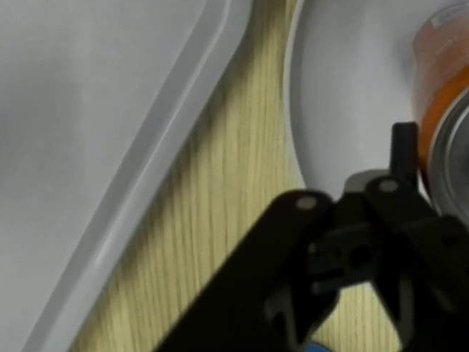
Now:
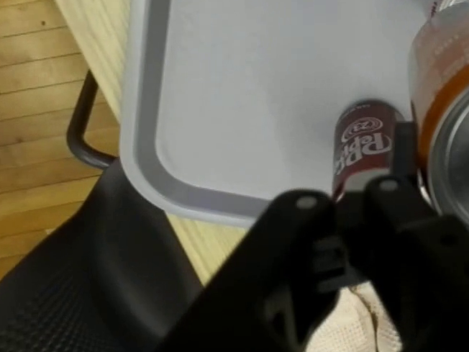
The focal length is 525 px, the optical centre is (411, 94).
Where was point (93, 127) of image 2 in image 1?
out of view
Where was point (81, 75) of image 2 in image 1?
out of view
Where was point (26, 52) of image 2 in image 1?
out of view
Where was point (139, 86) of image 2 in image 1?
out of view
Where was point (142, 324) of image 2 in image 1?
out of view
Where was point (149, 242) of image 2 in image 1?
out of view
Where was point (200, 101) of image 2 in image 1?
out of view
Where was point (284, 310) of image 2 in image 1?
on the gripper
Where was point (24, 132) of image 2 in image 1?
out of view
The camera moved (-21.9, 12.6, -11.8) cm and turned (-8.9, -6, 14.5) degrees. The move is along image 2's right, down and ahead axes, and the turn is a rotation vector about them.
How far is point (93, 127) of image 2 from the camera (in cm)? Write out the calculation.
Same point in image 1: out of view, so can't triangulate
Depth by eye ~ 116.7 cm
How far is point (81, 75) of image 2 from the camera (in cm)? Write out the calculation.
Same point in image 1: out of view, so can't triangulate
Depth by eye ~ 112.4 cm
